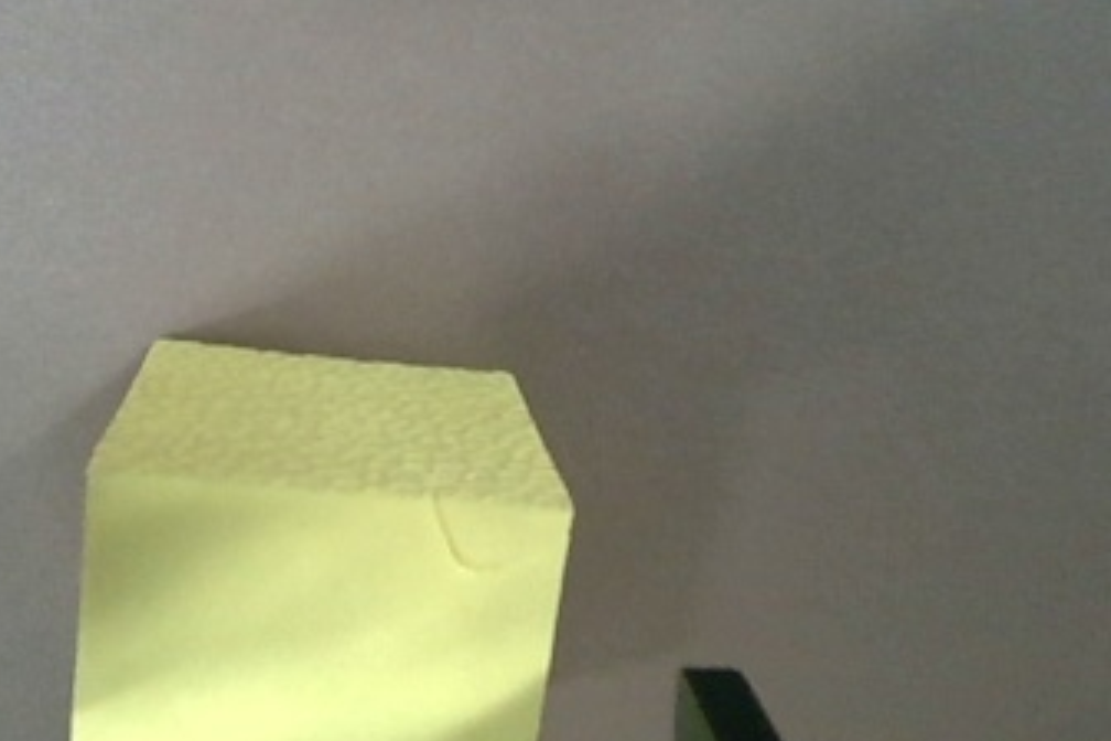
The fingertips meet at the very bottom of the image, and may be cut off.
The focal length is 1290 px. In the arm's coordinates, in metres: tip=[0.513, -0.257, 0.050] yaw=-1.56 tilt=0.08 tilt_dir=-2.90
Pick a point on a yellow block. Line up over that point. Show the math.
Yellow block: pixel (322, 540)
Spot straight below the gripper: (300, 733)
Gap right in the image ≈ 0.003 m
Gap up in the image ≈ 0.027 m
Image right, in the arm's axes = (cos(yaw), sin(yaw)) = (cos(-1.56), sin(-1.56)) = (0.011, -1.000)
Image up, in the arm's axes = (-sin(yaw), cos(yaw)) = (1.000, 0.011)
Move = gap right · image right + gap up · image up = 0.003 · (0.011, -1.000) + 0.027 · (1.000, 0.011) = (0.027, -0.003) m
Target = tip + move = (0.513, -0.257) + (0.027, -0.003) = (0.540, -0.260) m
Length of the move = √(0.027² + (-0.003)²) = 0.027 m
Lined up before the move (within 0.02 m)? 0.027 ≥ 0.02, so no
